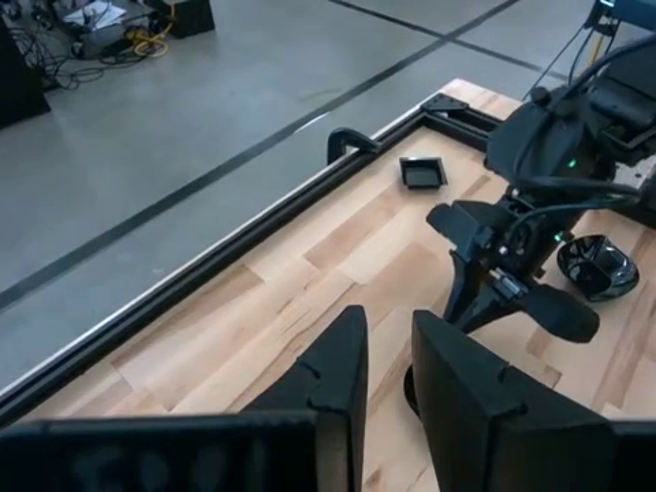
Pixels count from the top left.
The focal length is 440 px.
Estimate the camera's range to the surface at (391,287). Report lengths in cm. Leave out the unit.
50.6
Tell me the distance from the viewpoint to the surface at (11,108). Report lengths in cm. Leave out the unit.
230.0
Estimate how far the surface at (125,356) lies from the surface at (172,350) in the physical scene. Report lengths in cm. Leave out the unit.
4.7
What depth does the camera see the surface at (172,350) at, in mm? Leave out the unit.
459
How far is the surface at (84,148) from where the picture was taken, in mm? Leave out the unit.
2217
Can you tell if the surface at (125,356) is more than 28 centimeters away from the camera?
yep
